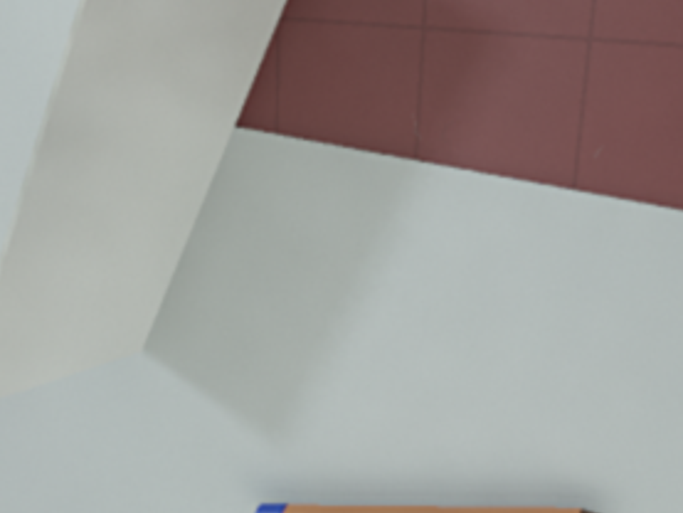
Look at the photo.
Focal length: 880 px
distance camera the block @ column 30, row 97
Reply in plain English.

The block @ column 30, row 97 sits about 8.2 in away.

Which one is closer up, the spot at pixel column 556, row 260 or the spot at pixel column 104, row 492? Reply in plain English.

It's the spot at pixel column 556, row 260.

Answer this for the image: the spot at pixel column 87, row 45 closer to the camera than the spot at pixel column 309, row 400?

yes

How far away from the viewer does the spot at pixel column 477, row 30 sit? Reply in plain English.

Roughly 8.7 in from the viewpoint.

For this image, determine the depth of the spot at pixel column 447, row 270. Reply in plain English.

Around 9.2 in.

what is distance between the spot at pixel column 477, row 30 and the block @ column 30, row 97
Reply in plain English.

About 4.0 in.

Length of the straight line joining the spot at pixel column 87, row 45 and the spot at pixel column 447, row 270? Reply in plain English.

Straight line: 3.9 in.

